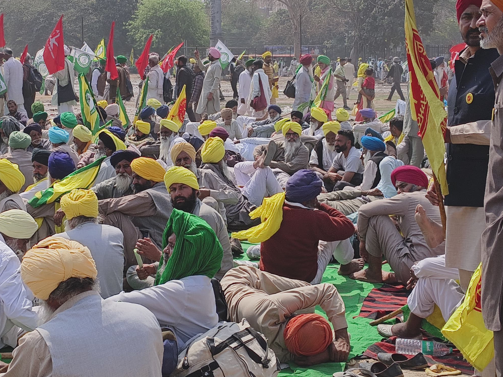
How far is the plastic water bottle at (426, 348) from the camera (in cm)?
482.0
